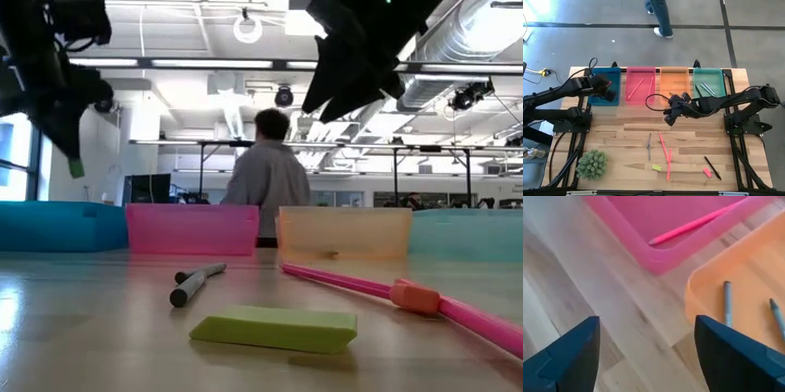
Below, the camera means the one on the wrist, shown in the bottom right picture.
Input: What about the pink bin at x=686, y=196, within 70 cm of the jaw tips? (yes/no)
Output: Yes.
